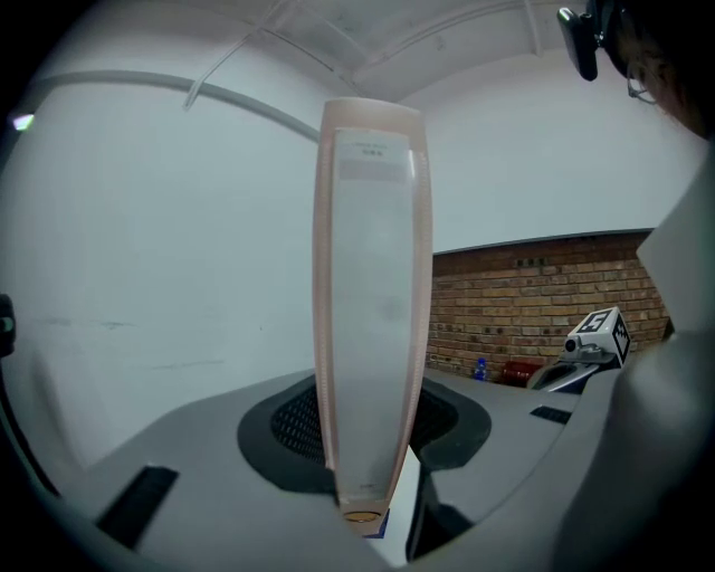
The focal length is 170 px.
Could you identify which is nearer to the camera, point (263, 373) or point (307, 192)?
point (263, 373)

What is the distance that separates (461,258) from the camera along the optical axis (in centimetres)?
98.3

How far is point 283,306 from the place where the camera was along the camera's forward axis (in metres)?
0.672

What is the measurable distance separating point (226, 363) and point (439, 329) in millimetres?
1185

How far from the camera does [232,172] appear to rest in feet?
1.657

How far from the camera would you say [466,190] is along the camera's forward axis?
82.6cm

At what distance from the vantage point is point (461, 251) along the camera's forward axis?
0.981 meters

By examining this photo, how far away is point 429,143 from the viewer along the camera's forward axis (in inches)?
37.25

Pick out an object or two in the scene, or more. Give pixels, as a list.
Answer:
- folder (373, 279)

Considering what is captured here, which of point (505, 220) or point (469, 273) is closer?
point (505, 220)

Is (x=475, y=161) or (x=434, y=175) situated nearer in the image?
(x=475, y=161)

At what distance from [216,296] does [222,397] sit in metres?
0.375

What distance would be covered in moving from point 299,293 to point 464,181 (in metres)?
1.125

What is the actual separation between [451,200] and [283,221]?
960mm

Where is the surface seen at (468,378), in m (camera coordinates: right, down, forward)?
(0.714, 0.603, 0.895)

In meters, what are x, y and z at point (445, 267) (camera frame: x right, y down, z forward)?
(0.588, -0.119, 1.063)

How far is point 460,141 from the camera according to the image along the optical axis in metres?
0.794

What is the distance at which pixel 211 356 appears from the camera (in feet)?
1.491
